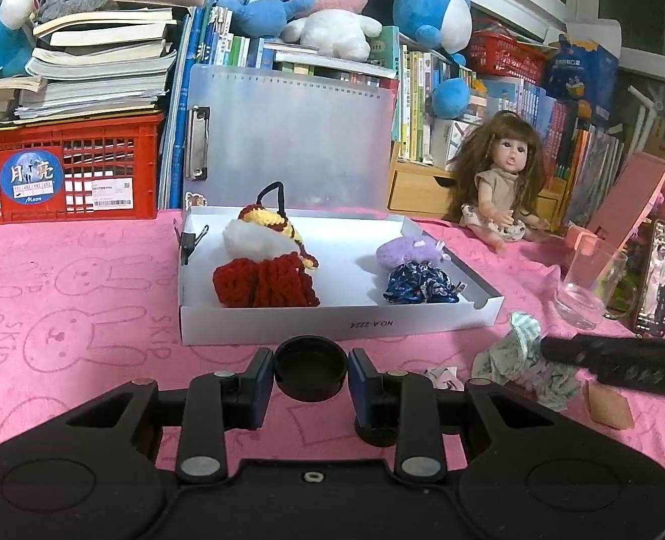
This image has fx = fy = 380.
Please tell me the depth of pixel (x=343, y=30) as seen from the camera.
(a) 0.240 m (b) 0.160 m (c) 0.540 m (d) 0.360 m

(c) 0.540 m

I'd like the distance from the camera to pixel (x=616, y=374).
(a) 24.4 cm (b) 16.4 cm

(b) 16.4 cm

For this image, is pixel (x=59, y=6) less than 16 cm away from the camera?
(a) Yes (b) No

(b) No

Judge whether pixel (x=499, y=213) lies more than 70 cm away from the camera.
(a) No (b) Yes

(a) No

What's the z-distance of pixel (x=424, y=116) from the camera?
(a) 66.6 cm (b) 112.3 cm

(a) 66.6 cm

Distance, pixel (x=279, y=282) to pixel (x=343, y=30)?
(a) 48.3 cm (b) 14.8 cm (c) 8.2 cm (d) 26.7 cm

(a) 48.3 cm

